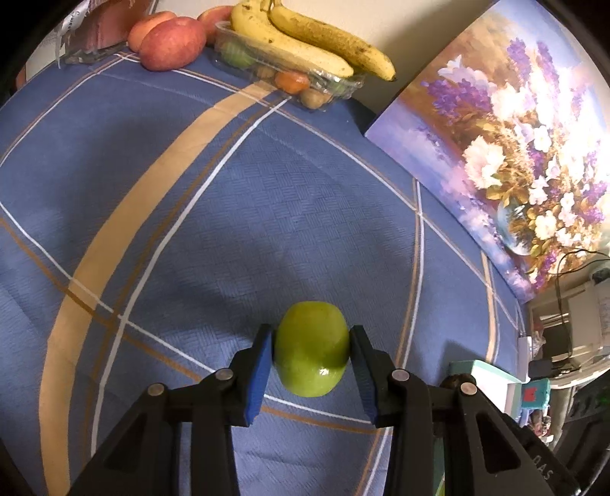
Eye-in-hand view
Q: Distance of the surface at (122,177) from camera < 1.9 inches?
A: no
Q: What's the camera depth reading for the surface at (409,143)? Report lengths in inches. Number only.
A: 9.8
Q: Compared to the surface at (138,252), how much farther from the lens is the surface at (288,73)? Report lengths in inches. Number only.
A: 3.3
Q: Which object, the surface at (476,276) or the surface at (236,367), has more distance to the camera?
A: surface at (476,276)
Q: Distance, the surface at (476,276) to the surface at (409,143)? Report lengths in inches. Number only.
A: 8.7
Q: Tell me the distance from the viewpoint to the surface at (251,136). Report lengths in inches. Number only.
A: 6.8
